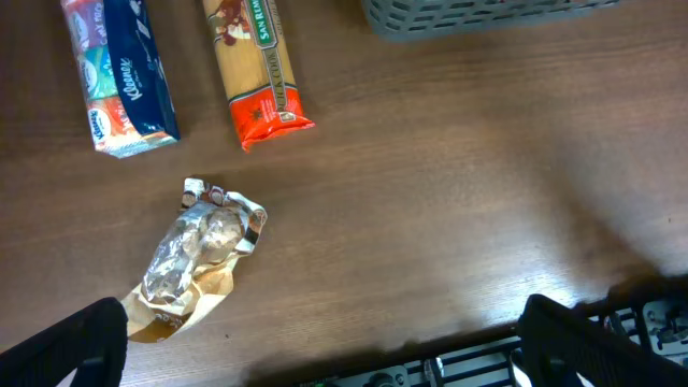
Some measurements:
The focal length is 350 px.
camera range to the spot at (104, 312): 8 cm
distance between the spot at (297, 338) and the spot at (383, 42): 38 cm
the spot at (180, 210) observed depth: 41 cm
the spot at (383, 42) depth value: 45 cm
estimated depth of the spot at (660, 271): 46 cm
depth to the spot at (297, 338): 41 cm
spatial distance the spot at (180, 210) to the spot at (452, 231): 33 cm
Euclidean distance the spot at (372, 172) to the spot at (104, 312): 37 cm
